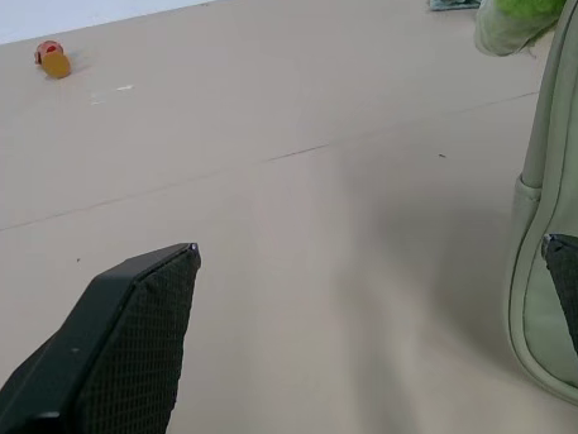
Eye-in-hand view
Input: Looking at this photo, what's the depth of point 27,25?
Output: 0.553 metres
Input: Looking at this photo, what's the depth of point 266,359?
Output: 0.189 metres
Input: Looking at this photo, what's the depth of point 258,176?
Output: 0.289 metres
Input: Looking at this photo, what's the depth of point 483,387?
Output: 0.167 metres
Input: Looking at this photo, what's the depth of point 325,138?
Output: 0.311 metres
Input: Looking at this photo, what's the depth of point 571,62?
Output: 0.112 metres
